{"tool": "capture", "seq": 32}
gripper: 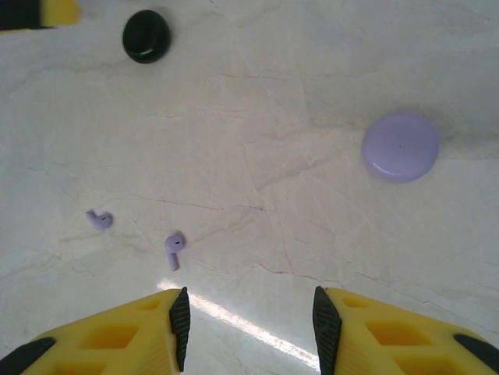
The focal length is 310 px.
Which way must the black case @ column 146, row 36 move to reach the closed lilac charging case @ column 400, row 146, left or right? Right.
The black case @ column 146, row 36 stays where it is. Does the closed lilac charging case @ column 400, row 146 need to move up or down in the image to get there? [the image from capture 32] Up.
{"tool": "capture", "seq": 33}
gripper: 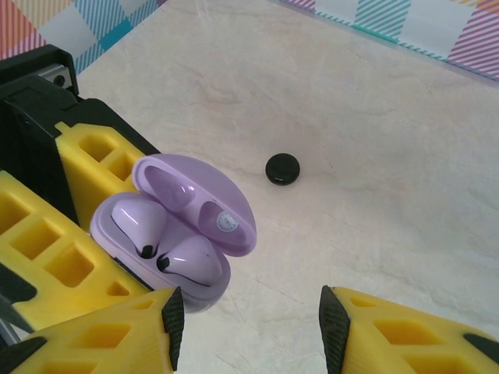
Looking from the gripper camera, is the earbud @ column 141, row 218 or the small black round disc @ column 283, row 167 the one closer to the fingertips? The earbud.
